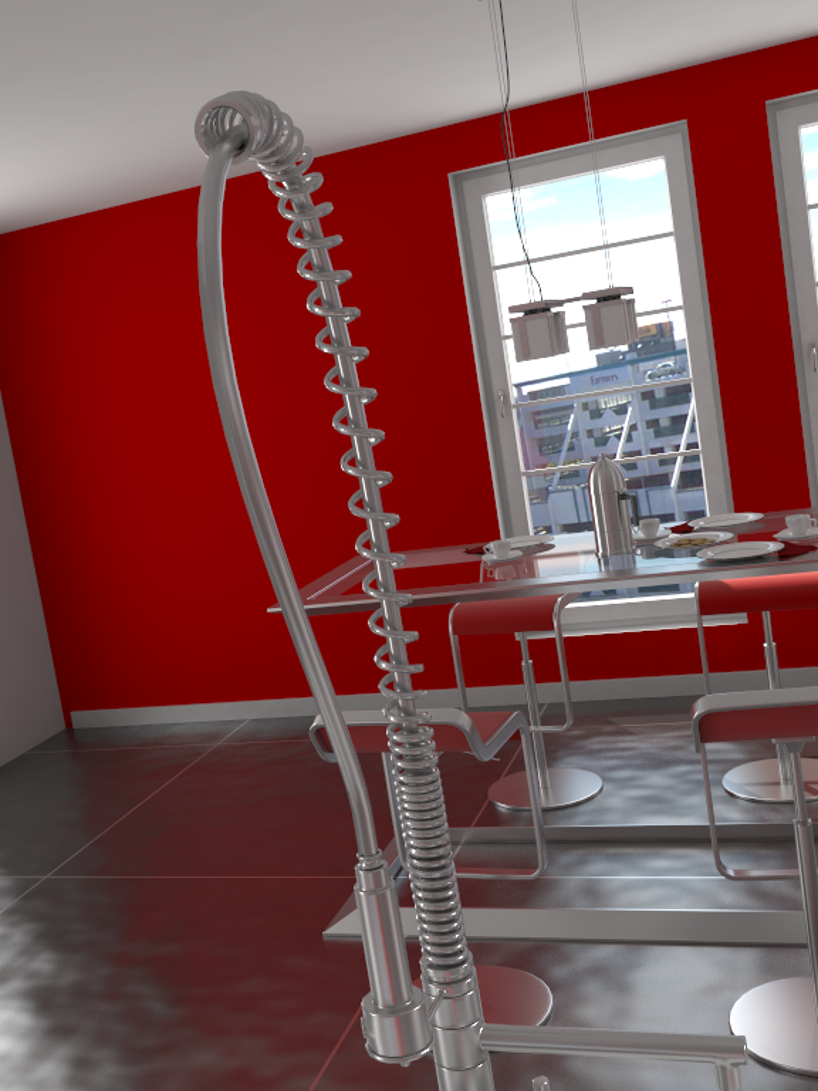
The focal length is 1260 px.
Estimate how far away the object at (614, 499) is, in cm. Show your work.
Edge pixels: (601, 453), (614, 556)
Real size ~ 29.2 cm
Size in the image = sqrt((614 - 601)**2 + (556 - 453)**2) = 104 px
Depth = focal length * real size / size in the image = 1260 * 29.2 / 104 = 353.8 cm
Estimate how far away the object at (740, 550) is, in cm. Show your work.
Edge pixels: (697, 553), (782, 548)
Real size ~ 21.8 cm
Size in the image = sqrt((782 - 697)**2 + (553 - 548)**2) = 85 px
Depth = focal length * real size / size in the image = 1260 * 21.8 / 85 = 323.2 cm
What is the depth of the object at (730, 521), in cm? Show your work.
Edge pixels: (687, 522), (761, 519)
Real size ~ 21.7 cm
Size in the image = sqrt((761 - 687)**2 + (522 - 519)**2) = 74 px
Depth = focal length * real size / size in the image = 1260 * 21.7 / 74 = 369.5 cm
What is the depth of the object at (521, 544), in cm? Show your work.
Edge pixels: (488, 545), (553, 540)
Real size ~ 20.4 cm
Size in the image = sqrt((553 - 488)**2 + (545 - 540)**2) = 65 px
Depth = focal length * real size / size in the image = 1260 * 20.4 / 65 = 395.4 cm
